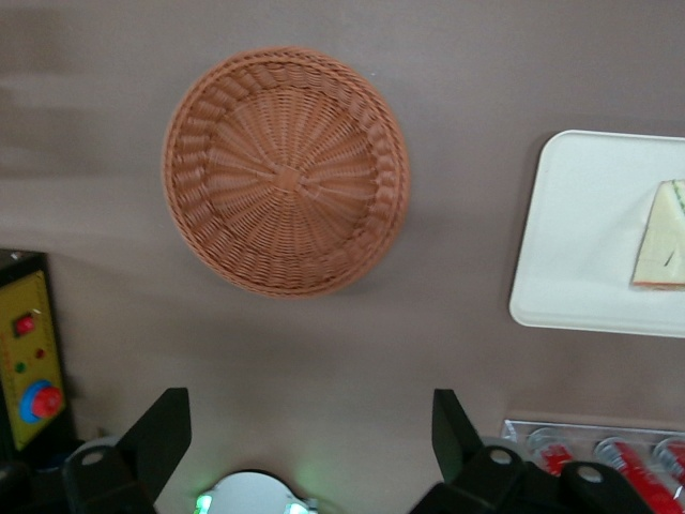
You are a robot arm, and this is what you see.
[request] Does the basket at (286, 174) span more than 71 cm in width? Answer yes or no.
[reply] no
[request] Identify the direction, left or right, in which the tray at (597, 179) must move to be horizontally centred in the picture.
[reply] left
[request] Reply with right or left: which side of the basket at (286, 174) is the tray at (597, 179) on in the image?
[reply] right
